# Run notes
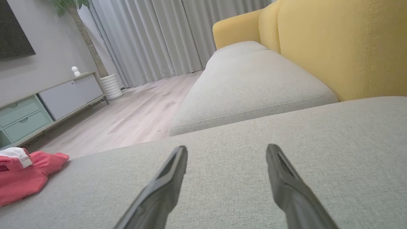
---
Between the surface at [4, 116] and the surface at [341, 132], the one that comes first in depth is the surface at [341, 132].
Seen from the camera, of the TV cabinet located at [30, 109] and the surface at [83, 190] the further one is the TV cabinet located at [30, 109].
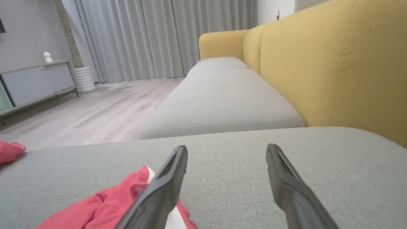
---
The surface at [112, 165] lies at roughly 0.364 m from the camera.
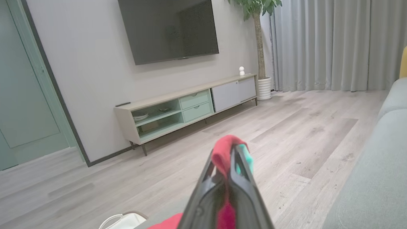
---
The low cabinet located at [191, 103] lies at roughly 2.364 m from the camera.
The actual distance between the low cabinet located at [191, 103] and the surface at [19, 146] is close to 2.164 m.
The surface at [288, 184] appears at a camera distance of 1.166 m.
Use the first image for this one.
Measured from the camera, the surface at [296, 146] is 0.289 m away.
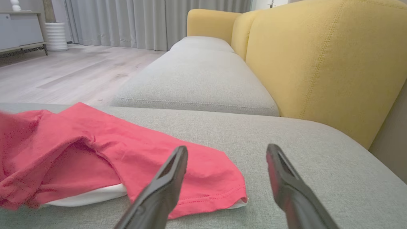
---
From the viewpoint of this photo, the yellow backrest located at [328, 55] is 0.513 m away.
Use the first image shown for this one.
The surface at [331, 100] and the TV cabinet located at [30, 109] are 2.528 m apart.
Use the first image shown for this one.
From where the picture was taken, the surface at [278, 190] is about 0.078 m away.
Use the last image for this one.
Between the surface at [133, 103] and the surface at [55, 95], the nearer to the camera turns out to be the surface at [133, 103].
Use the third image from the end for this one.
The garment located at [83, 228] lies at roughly 0.174 m from the camera.
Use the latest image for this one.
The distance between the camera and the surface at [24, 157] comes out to 0.208 m.
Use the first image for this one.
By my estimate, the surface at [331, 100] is 0.557 m from the camera.
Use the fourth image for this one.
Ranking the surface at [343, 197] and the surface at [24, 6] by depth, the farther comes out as the surface at [24, 6].
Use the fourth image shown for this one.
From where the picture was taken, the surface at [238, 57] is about 1.354 m away.
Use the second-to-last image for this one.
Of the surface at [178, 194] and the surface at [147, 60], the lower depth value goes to the surface at [178, 194].
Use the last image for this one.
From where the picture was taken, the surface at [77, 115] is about 0.291 m away.
